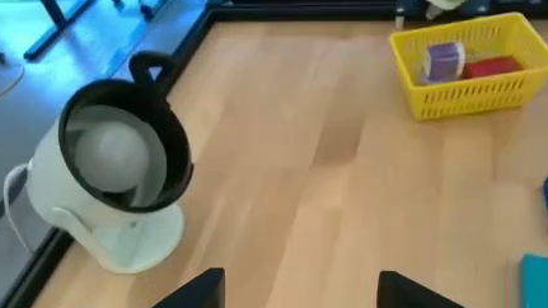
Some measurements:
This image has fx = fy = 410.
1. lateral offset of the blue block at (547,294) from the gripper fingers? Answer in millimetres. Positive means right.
216
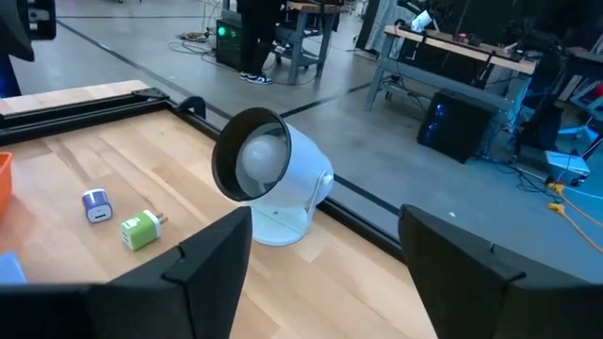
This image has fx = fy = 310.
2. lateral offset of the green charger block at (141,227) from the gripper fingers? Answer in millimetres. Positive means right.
-207
